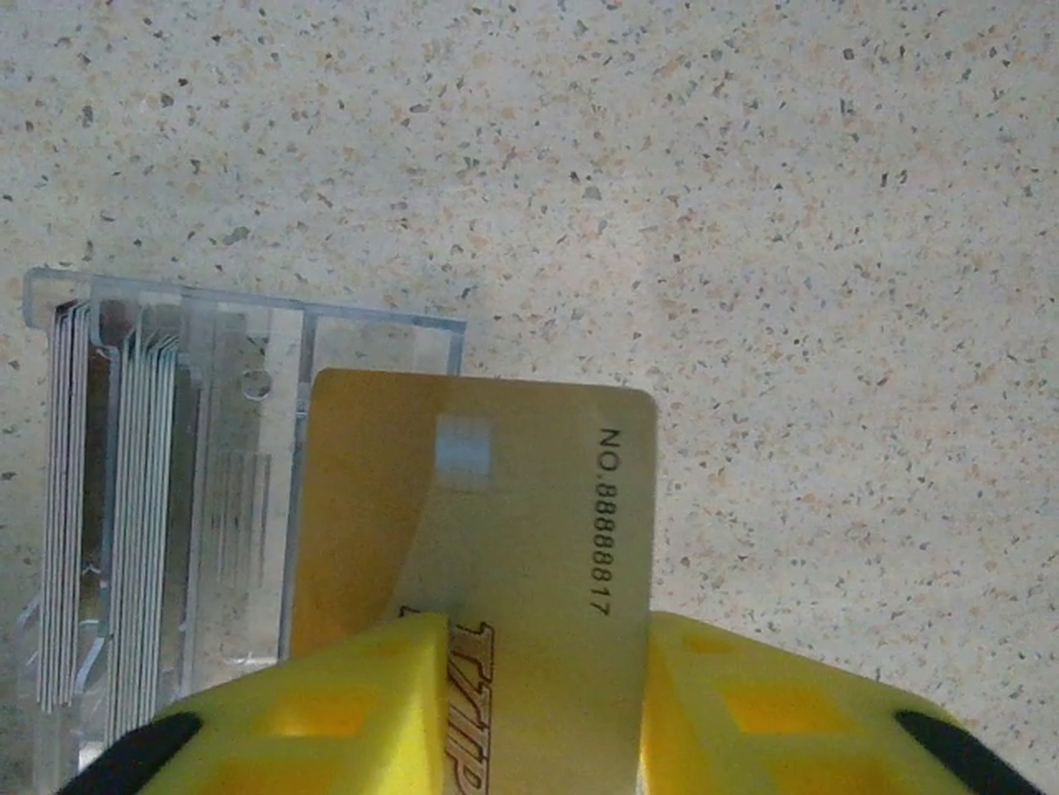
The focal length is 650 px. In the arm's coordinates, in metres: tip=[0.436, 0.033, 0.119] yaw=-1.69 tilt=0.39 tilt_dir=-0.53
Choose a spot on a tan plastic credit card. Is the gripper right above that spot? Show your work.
Tan plastic credit card: pixel (490, 504)
Where the gripper would land: (541, 645)
Error right in the picture ≈ -0.006 m
Error up in the picture ≈ 0.020 m
Picture right, in the arm's axes = (cos(yaw), sin(yaw)) = (cos(-1.69), sin(-1.69)) = (-0.119, -0.993)
Picture up, in the arm's axes = (-sin(yaw), cos(yaw)) = (0.993, -0.119)
Move = error right × picture right + error up × picture up = -0.006 × (-0.119, -0.993) + 0.020 × (0.993, -0.119) = (0.021, 0.004) m
Target = tip + move = (0.436, 0.033) + (0.021, 0.004) = (0.457, 0.037) m
Distance to move = √(0.021² + 0.004²) = 0.021 m
Lined up (within 0.02 m)? 0.021 ≥ 0.02, so no
